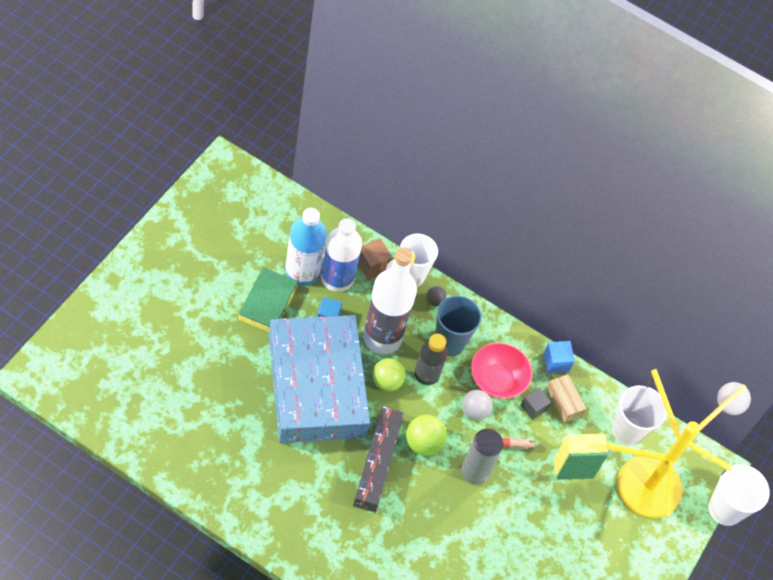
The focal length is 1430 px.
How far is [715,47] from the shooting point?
13.321 feet

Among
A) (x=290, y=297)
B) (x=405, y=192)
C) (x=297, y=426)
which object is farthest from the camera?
(x=405, y=192)

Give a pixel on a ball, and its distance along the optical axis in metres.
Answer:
(737, 402), 2.480 metres

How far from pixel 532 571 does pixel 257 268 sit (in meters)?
0.779

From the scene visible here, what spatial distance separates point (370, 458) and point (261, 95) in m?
1.488

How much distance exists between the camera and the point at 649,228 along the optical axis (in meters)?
2.929

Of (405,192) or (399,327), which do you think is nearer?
(399,327)

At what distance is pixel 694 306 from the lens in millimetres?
3034

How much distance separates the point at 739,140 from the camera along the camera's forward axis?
260.5cm

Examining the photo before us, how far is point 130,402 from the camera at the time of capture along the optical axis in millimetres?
2598

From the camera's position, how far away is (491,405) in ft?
8.657

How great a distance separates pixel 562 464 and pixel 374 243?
57.4 centimetres

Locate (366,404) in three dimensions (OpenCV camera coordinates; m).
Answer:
(-0.036, 0.206, 2.587)

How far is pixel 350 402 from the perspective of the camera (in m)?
2.584

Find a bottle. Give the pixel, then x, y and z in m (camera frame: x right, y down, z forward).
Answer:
(341, 257), at (-0.083, -0.061, 2.661)

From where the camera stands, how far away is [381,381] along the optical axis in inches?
103.81

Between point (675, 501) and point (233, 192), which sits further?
point (233, 192)

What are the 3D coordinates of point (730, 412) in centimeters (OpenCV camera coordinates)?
(59.9, 21.4, 249.6)

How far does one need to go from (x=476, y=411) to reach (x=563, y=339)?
828mm
